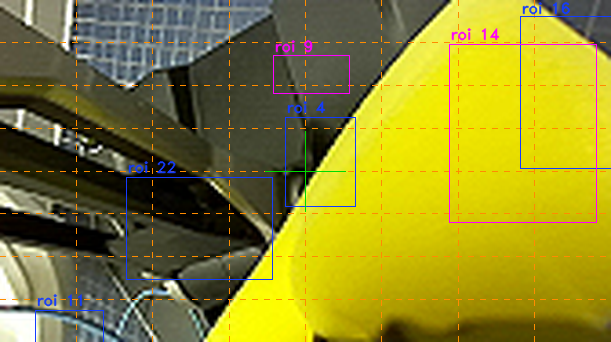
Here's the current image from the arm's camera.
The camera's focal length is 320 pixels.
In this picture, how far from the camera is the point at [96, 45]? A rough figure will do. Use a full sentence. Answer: In camera coordinates, the point at [96, 45] has a depth of 93 centimetres.
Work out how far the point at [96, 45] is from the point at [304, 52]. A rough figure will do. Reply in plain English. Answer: Straight-line distance, the point at [96, 45] to the point at [304, 52]: 83 centimetres.
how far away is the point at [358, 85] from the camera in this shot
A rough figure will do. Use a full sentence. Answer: The point at [358, 85] sits 37 centimetres from the camera.
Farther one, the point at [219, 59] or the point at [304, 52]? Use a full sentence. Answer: Of the point at [219, 59] and the point at [304, 52], the more remote from the camera is the point at [219, 59].
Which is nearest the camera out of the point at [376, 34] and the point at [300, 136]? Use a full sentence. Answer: Between the point at [376, 34] and the point at [300, 136], the one more in the foreground is the point at [376, 34].
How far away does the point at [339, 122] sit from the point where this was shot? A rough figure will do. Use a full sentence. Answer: From the lens, the point at [339, 122] is about 38 centimetres away.
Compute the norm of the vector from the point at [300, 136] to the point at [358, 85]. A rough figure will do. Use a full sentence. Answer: The distance from the point at [300, 136] to the point at [358, 85] is 10 centimetres.
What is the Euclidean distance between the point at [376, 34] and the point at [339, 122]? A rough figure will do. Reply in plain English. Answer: Straight-line distance, the point at [376, 34] to the point at [339, 122]: 11 centimetres.
